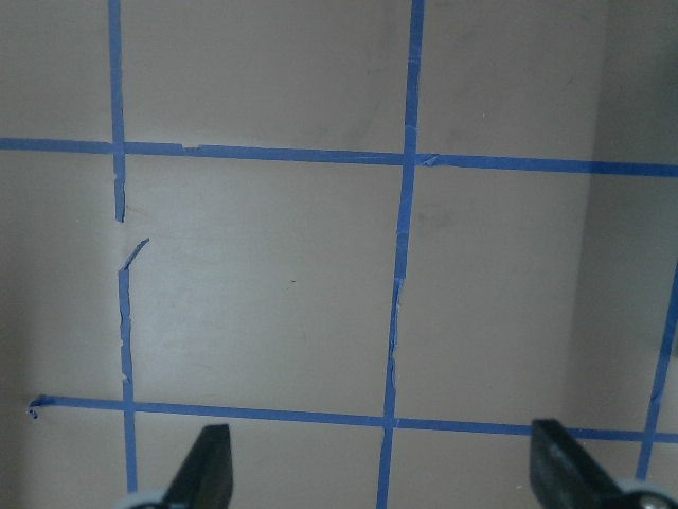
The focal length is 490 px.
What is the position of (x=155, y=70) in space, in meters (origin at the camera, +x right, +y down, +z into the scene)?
(-0.157, -0.149, 0.404)

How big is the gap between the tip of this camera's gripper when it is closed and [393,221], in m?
0.277

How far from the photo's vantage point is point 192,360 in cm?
45.4

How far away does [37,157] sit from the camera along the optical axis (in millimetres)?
422

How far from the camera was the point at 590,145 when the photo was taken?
1.319 feet

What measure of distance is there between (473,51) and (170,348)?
14.51 inches

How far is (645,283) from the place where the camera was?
42.3 centimetres

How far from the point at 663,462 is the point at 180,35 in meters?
0.575

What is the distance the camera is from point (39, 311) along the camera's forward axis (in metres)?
0.450

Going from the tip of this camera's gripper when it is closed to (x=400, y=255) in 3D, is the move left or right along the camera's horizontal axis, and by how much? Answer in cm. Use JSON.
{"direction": "right", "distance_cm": 3.8}

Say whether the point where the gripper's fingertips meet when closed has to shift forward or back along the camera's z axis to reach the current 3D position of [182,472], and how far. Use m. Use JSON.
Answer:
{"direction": "back", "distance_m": 0.042}

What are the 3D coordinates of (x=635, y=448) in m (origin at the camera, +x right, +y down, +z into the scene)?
(0.270, 0.184, 0.454)

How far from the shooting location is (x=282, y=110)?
1.333 feet

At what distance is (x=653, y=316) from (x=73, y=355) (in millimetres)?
527

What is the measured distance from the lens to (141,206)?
1.401ft

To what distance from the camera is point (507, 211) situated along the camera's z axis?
415 mm

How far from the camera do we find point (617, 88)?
0.392 meters

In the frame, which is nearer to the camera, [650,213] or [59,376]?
[650,213]

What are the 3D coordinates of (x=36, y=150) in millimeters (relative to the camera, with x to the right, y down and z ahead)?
(-267, -87, 421)

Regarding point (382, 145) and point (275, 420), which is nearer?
point (382, 145)

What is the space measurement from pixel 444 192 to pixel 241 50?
20.4cm

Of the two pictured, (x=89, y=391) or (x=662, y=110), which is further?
(x=89, y=391)

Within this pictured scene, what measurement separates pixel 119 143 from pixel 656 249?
46.7 centimetres

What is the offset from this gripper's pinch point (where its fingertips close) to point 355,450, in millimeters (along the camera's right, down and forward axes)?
(-1, 129, 307)

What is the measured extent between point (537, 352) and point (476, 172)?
0.563 feet
